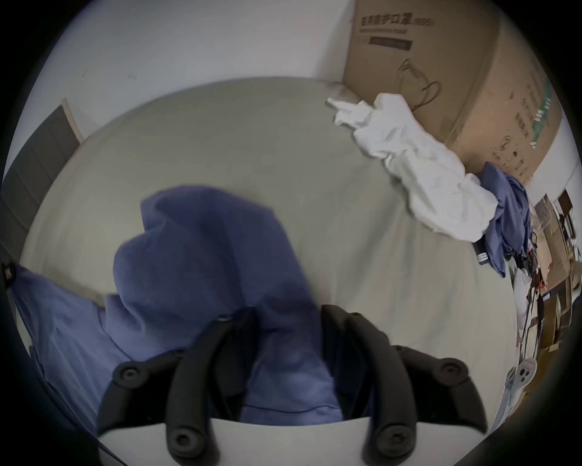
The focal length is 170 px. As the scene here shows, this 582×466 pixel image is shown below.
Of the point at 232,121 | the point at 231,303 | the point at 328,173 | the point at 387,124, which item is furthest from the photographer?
the point at 232,121

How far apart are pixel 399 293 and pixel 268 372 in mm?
117

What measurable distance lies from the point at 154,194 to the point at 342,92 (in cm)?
56.1

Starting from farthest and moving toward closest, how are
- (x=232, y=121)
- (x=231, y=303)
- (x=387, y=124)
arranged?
(x=232, y=121)
(x=387, y=124)
(x=231, y=303)

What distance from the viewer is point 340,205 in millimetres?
161

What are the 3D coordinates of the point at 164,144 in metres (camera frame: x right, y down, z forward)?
(-0.208, -0.146, 0.209)

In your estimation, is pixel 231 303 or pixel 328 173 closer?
pixel 231 303

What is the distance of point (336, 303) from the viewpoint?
0.12 m

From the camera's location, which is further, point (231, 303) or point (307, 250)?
point (307, 250)

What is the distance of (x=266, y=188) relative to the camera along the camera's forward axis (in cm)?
16.5

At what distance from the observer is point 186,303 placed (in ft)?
0.32

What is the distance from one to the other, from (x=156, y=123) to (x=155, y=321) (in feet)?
1.38

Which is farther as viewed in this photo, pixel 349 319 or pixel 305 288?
pixel 305 288

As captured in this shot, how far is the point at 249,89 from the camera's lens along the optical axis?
35.6 centimetres

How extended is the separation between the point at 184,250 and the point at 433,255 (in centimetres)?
22.9

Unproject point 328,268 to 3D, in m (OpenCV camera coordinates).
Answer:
(0.028, 0.026, 0.129)

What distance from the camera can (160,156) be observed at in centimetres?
19.2

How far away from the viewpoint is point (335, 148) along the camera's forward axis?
212 millimetres

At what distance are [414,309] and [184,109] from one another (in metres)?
0.54

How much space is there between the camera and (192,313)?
0.318 feet

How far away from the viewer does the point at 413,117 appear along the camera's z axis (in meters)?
0.21

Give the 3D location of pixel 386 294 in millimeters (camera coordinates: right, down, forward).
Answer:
(76, 49, 120)

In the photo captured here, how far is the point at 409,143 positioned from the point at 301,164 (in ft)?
0.52
